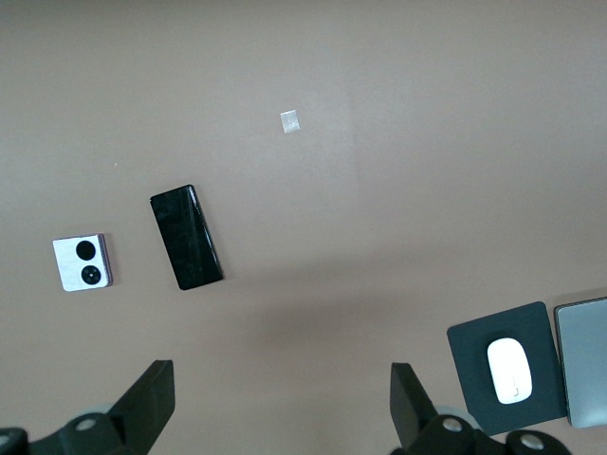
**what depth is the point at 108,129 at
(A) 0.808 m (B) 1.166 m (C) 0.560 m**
C

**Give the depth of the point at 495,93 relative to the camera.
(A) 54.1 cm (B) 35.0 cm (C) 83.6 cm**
A

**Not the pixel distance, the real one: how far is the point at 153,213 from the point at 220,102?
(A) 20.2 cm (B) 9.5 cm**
A

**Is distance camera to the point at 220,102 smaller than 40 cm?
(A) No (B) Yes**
A

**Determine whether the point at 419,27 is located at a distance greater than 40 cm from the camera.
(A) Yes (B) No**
A

